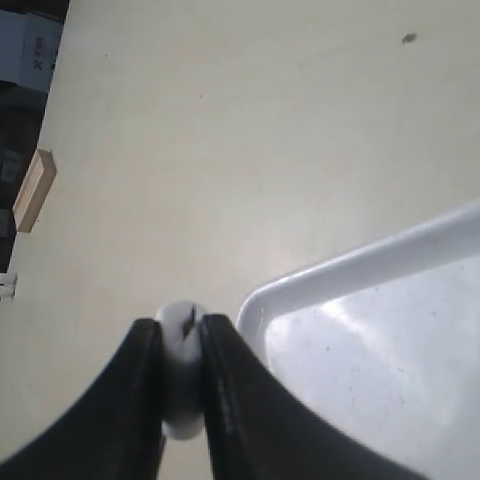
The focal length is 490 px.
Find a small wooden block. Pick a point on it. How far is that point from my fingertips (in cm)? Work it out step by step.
Where the fingertips would meet: pixel (183, 357), depth: about 12.0 cm
Small wooden block: pixel (39, 179), depth: about 68.9 cm
Ahead = object depth - fingertip depth = 68.9 - 12.0 = 56.9 cm
Right of the fingertips: about -19.3 cm
Down from the fingertips: about -8.9 cm
Straight-line distance = sqrt(ahead^2 + right^2 + down^2) = sqrt(56.9^2 + (-19.3)^2 + (-8.9)^2) = 60.7 cm
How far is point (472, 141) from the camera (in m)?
0.220
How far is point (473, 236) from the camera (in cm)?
20.9
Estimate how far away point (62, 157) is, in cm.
68.0
